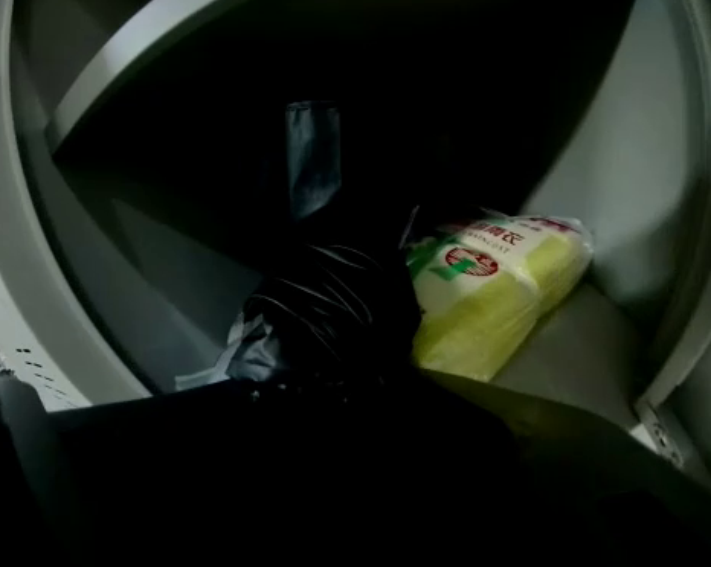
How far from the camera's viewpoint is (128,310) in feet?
0.330

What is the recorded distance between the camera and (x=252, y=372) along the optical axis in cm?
8.9

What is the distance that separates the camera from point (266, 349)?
3.56 inches

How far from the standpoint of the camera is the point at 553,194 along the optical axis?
17.2 centimetres

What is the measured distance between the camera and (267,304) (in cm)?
9.8

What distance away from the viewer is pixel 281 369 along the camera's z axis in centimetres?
8.7
